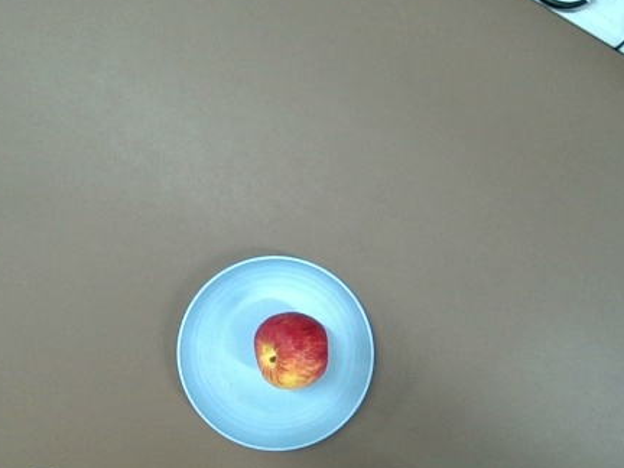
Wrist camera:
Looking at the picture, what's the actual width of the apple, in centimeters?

6.9

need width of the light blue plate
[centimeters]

19.9

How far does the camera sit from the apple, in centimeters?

51.6

